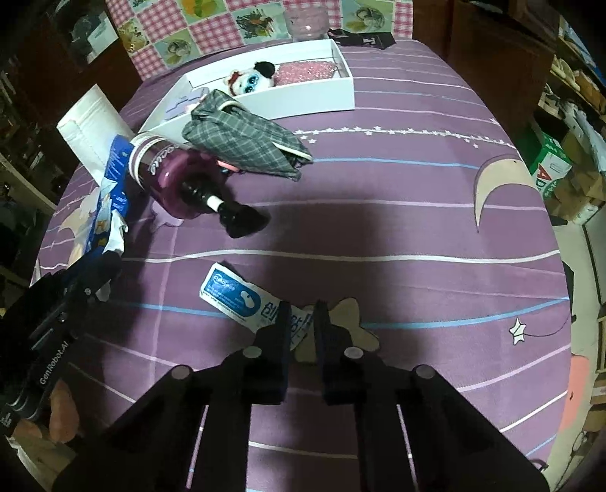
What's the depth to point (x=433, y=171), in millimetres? Approximately 163 millimetres.
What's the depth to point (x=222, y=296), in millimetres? Approximately 144 millimetres.
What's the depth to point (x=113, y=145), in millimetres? Approximately 198 millimetres.
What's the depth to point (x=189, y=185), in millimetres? Approximately 148 millimetres.
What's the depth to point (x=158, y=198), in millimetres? Approximately 152 millimetres.
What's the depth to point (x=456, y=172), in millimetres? Approximately 159 millimetres.
